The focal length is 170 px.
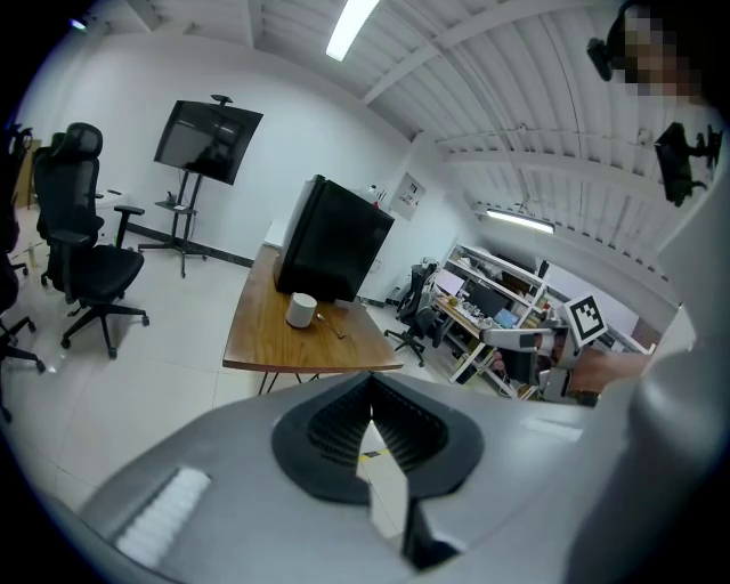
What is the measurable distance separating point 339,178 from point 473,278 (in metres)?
3.390

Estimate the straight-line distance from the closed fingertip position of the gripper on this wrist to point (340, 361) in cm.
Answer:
44.9

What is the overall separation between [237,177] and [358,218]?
1986 millimetres

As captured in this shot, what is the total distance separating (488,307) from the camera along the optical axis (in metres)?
2.346

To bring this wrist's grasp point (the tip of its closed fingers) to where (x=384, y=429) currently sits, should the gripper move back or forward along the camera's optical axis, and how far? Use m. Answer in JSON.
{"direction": "back", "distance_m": 0.020}

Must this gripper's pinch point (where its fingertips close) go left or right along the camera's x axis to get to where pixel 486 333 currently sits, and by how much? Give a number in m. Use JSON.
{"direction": "right", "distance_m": 0.175}

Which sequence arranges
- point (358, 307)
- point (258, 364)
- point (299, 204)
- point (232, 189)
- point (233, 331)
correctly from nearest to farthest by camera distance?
point (258, 364) → point (233, 331) → point (299, 204) → point (358, 307) → point (232, 189)

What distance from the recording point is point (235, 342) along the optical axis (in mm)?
368

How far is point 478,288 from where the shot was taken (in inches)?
102.60

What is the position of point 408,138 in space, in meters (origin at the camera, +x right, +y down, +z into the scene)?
(0.635, -2.352, 2.105)

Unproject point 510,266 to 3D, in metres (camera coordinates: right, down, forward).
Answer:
(2.533, -0.442, 2.538)

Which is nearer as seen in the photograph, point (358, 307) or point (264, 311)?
point (264, 311)

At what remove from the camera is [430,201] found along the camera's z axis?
2.614 metres

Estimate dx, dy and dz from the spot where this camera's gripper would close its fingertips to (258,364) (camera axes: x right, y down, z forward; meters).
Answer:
(-0.272, 0.124, 0.249)

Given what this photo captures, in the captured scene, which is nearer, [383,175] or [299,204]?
[299,204]

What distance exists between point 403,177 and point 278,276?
7.719 ft

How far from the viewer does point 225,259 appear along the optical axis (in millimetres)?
1885

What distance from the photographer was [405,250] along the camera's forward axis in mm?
2817

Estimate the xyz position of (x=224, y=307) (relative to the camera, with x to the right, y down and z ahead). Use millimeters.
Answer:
(-1308, 148, 1308)

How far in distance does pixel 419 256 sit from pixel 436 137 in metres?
2.020

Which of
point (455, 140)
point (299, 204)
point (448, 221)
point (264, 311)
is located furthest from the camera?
point (448, 221)

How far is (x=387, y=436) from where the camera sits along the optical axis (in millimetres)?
87

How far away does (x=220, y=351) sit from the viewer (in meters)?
0.954

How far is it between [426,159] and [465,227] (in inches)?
74.06

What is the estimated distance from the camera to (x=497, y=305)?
2.232 metres

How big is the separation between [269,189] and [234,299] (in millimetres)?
1338
